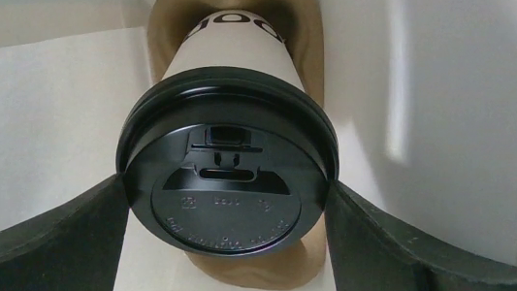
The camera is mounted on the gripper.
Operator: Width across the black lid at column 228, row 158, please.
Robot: About 8.2 cm across.
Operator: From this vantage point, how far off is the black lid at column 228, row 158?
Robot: Around 13.2 cm.
